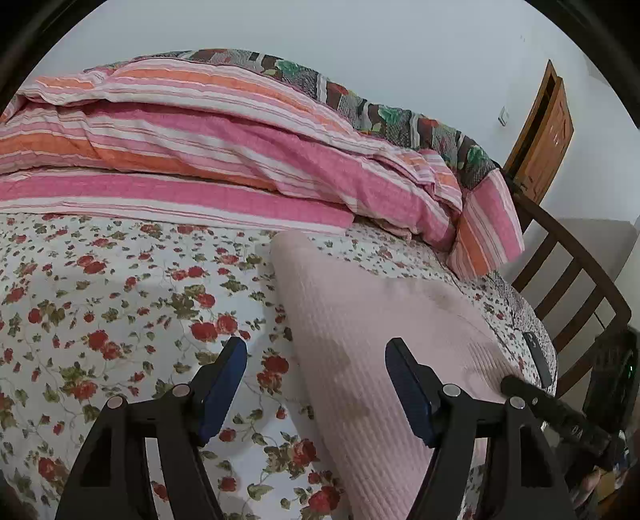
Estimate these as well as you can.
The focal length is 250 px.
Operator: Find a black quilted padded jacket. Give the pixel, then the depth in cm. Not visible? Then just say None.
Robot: None
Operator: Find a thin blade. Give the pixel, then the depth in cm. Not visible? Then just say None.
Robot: None
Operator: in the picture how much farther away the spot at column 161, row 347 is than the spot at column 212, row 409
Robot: 8.2 cm.
